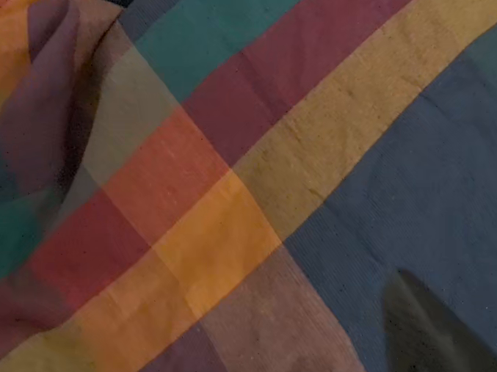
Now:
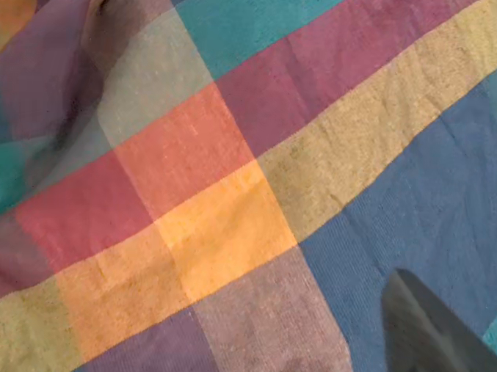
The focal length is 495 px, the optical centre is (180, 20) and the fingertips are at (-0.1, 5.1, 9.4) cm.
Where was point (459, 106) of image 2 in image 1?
[441, 79]
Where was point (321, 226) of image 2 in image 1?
[303, 222]
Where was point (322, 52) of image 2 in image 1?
[280, 57]
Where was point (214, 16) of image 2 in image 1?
[170, 46]
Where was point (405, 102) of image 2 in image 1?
[376, 87]
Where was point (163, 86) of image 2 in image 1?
[135, 119]
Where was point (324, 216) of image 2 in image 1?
[306, 211]
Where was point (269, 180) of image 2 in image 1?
[247, 186]
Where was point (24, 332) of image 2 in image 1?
[50, 369]
